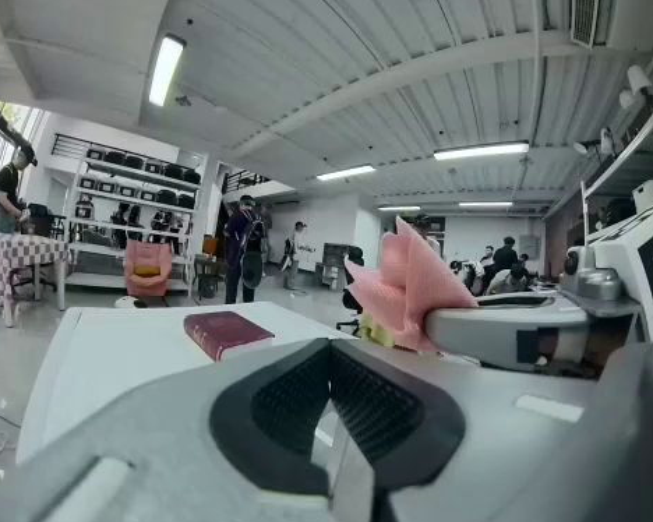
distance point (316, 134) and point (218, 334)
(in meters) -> About 3.463 m apart.
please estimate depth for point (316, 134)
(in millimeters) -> Somewhere near 3104 mm.
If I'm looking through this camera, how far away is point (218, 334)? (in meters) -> 0.495 m or so.
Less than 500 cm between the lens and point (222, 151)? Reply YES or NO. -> YES
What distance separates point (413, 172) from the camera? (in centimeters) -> 395.5 cm, roughly.
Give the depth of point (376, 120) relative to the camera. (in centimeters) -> Around 254.6 cm.
